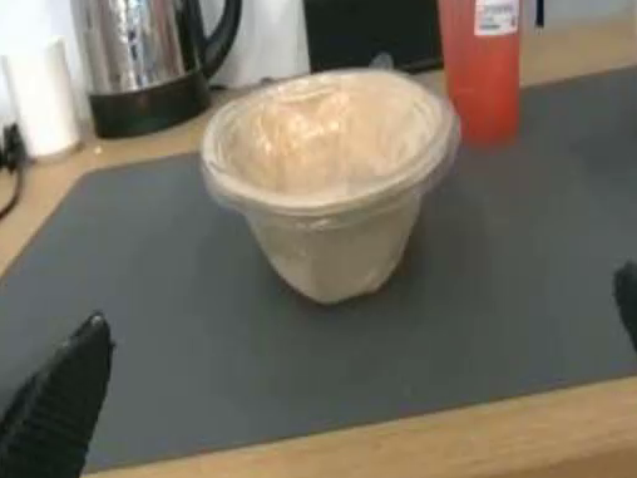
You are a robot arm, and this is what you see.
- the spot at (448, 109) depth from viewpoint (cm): 36.1
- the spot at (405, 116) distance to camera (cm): 40.9
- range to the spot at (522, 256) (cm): 35.9
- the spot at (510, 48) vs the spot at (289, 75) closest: spot at (510, 48)
